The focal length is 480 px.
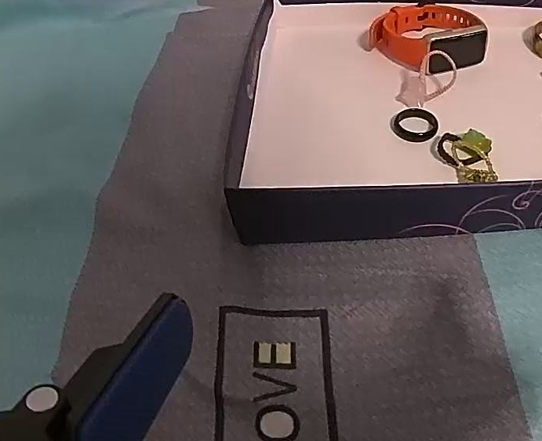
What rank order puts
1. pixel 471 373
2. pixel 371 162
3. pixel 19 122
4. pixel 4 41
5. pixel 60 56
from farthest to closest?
pixel 4 41 → pixel 60 56 → pixel 19 122 → pixel 371 162 → pixel 471 373

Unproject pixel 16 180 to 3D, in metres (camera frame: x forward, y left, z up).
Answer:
(0.241, 0.143, 0.017)

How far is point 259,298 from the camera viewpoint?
0.596 ft

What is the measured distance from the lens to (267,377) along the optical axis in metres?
0.16

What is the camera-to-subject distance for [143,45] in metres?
0.32

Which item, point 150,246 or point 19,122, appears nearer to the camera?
point 150,246

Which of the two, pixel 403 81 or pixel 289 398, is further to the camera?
pixel 403 81

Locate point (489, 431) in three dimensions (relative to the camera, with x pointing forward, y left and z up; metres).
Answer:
(0.135, -0.066, -0.072)

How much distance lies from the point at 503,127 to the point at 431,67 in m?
0.06

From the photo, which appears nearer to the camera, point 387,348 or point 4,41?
point 387,348

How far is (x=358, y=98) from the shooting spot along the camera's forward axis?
0.25 m

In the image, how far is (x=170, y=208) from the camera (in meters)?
0.22

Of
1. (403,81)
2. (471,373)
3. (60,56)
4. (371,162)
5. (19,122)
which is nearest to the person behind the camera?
(471,373)

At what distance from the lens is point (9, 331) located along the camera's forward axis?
0.593 ft

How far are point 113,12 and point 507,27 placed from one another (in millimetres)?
326

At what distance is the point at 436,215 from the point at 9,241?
0.20 metres

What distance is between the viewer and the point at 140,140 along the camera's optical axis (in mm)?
249

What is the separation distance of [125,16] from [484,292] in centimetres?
35.8

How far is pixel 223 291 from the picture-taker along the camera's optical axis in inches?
7.27

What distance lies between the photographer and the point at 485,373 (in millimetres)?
149

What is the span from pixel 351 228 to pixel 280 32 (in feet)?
0.57

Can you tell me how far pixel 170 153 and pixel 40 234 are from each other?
0.255 feet

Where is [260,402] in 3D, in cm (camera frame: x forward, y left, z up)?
(15.4, 0.6, -6.1)
